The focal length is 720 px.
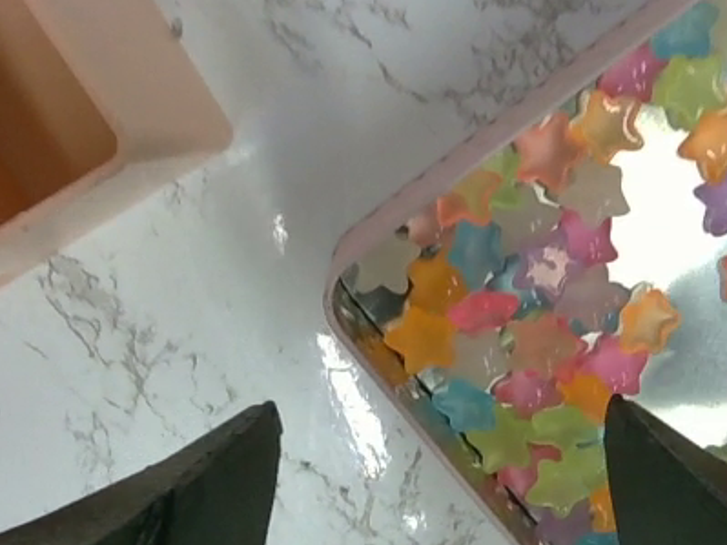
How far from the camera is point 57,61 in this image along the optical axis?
213mm

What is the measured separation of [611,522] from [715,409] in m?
0.051

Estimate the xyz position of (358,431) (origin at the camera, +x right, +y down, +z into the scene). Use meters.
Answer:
(-0.002, 0.052, 0.235)

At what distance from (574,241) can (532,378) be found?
44mm

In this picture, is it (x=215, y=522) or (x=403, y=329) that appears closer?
(x=215, y=522)

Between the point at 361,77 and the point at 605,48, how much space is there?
0.228 ft

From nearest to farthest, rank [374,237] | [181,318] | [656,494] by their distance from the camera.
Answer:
[656,494] → [374,237] → [181,318]

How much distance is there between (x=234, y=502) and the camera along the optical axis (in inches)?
4.59

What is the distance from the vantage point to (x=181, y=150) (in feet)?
0.558

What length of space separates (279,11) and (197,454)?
13.9 cm

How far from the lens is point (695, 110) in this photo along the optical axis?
201mm

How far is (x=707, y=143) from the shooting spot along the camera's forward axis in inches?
7.98

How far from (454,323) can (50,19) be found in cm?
13.0

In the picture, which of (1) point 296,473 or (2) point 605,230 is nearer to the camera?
(2) point 605,230

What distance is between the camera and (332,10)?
20.8 cm

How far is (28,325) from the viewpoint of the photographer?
0.231 metres

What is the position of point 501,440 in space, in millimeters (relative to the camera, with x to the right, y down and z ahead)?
(44, 53, 220)

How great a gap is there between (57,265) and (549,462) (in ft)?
0.534

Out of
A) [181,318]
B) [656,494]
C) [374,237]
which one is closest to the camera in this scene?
[656,494]

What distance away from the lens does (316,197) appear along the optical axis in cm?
21.9

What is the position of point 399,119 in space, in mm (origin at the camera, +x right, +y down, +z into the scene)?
(11, -45, 214)

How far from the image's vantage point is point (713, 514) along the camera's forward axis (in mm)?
81

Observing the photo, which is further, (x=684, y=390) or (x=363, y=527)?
(x=363, y=527)
